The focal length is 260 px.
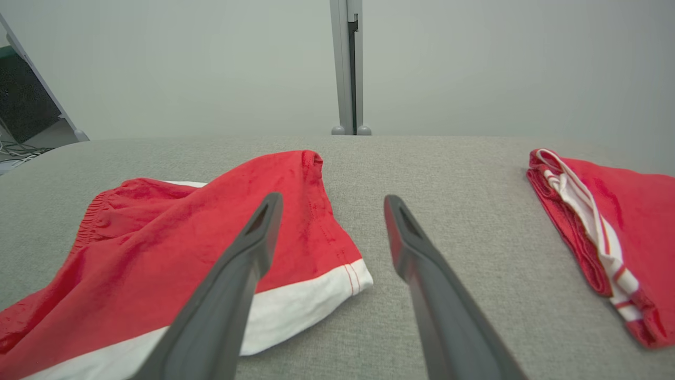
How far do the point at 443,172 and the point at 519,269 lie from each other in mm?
140

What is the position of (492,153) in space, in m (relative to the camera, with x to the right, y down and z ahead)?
(0.210, -0.045, 0.344)

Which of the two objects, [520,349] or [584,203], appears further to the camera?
[584,203]

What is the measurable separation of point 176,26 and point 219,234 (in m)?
0.71

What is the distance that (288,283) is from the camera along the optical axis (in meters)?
0.17

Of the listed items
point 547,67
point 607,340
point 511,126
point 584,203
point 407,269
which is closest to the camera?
point 407,269

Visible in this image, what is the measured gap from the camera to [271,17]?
588 mm

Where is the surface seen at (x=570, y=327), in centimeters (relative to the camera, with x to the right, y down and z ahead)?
(15.8, 9.5, 16.5)

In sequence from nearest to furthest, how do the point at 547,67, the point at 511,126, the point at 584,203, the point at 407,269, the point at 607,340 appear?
the point at 407,269 → the point at 607,340 → the point at 584,203 → the point at 547,67 → the point at 511,126

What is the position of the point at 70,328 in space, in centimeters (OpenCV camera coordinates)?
(-17.5, 9.3, 15.8)

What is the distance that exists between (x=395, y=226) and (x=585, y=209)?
235 millimetres

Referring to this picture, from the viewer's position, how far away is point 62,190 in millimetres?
352

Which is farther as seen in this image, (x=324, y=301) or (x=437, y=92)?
(x=437, y=92)

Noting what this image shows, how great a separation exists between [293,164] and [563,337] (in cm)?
23.2

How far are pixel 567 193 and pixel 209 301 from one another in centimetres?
30.6

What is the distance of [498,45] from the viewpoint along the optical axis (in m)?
0.54

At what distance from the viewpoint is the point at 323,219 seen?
215 mm

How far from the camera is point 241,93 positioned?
0.71 metres

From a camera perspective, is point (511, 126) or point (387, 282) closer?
point (387, 282)

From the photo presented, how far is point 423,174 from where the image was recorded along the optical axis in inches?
12.20

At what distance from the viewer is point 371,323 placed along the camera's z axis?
177 mm

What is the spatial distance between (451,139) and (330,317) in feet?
1.05

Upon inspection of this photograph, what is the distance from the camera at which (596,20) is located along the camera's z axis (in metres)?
0.48
